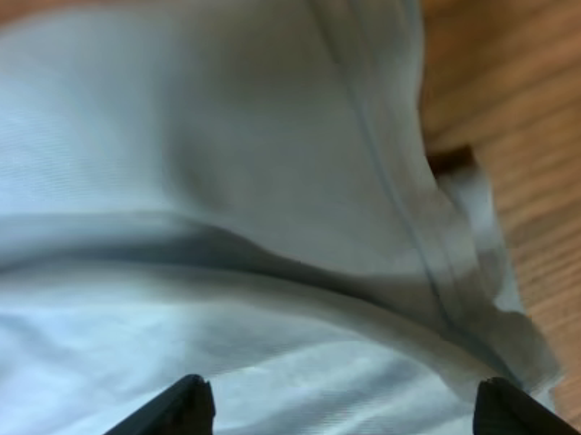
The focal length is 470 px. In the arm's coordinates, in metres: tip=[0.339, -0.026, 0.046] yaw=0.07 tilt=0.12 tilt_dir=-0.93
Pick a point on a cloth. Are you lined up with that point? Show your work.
Cloth: pixel (171, 211)
Where the gripper would land: (331, 253)
Error right in the image: about -0.045 m
Error up in the image: about 0.015 m
Image right, in the arm's axes = (cos(yaw), sin(yaw)) = (cos(0.07), sin(0.07)) = (0.998, 0.070)
Image up, in the arm's axes = (-sin(yaw), cos(yaw)) = (-0.070, 0.998)
Move = error right * image right + error up * image up = -0.045 * (0.998, 0.070) + 0.015 * (-0.070, 0.998) = (-0.046, 0.012) m
New position = tip + move = (0.339, -0.026) + (-0.046, 0.012) = (0.293, -0.014) m
Length of the move = sqrt((-0.046)^2 + 0.012^2) = 0.048 m
Lined up (within 0.02 m)? 0.048 >= 0.02, so no
